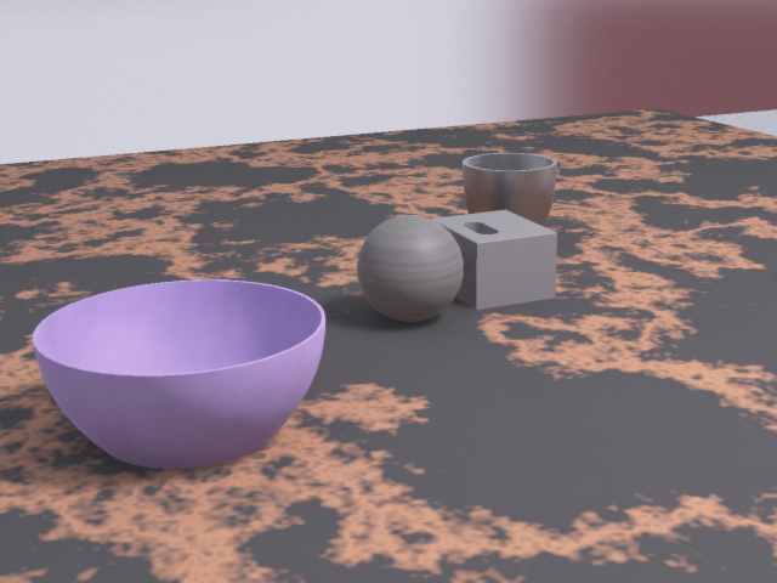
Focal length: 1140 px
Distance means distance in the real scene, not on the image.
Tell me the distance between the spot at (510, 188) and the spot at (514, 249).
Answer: 12.3 centimetres.
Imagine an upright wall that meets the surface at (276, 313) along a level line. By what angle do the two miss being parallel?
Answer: 12 deg.
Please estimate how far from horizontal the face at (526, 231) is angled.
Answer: 2 deg.
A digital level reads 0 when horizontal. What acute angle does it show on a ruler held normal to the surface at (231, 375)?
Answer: 3 deg.
